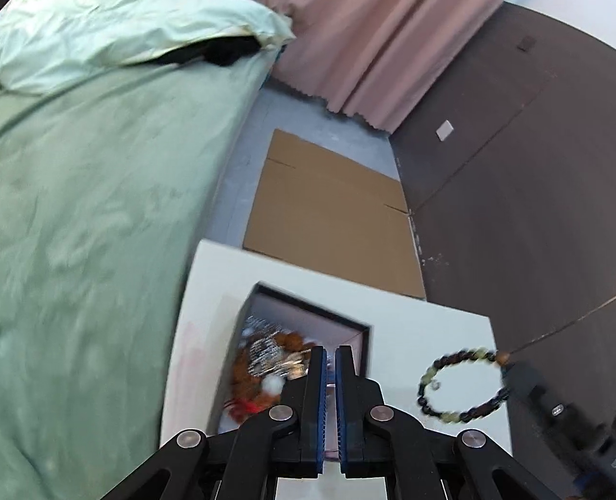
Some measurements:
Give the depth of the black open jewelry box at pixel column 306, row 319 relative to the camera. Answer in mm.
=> It's roughly 233 mm from the lens.
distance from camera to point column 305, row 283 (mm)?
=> Around 299 mm.
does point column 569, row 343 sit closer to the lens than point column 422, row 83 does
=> yep
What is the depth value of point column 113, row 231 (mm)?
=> It's about 239 mm away.
